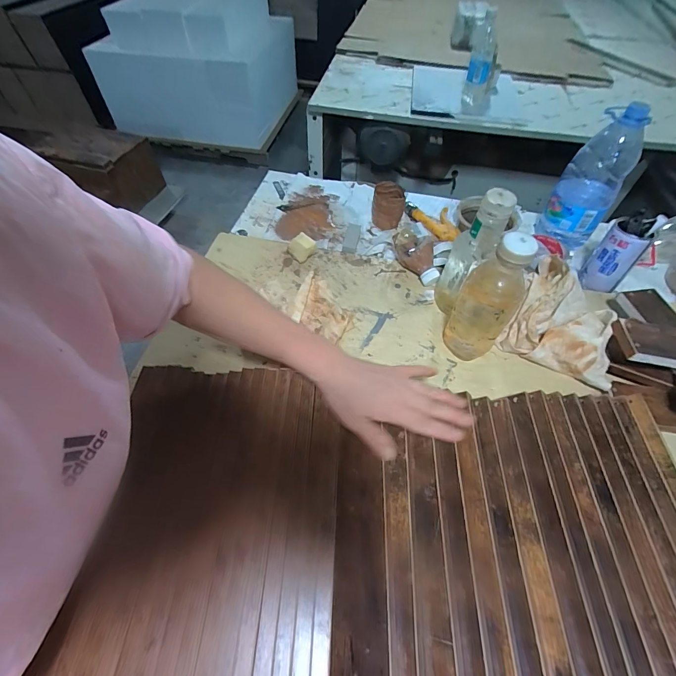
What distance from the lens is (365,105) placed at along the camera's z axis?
41.79 inches

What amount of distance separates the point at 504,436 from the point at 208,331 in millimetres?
374

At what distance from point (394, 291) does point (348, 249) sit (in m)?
0.140

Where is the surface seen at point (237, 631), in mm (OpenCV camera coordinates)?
(-88, 255, 305)

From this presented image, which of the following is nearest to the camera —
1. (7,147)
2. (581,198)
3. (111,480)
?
(7,147)

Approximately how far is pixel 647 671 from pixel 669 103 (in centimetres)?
155.1

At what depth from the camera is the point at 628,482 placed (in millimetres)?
398

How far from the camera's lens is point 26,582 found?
0.721 feet

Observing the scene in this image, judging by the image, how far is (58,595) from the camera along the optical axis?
0.250 m

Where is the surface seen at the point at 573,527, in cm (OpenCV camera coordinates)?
(24.9, 20.1, 37.0)

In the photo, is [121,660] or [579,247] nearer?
[121,660]

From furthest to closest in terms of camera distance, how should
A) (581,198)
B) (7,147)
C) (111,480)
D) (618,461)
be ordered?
(581,198) → (618,461) → (111,480) → (7,147)

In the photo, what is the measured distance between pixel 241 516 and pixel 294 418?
114 millimetres

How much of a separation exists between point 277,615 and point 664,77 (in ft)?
6.156

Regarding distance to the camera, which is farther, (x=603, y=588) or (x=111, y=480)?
(x=603, y=588)

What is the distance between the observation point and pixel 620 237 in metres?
0.576

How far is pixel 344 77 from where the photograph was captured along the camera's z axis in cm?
126.0

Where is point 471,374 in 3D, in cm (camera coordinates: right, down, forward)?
(20.0, 5.5, 52.6)

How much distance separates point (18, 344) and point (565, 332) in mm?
592

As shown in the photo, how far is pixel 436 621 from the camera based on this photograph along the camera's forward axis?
324 millimetres

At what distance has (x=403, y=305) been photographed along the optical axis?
23.81 inches

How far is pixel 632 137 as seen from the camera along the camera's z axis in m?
0.570

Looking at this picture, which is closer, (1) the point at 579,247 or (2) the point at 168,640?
(2) the point at 168,640
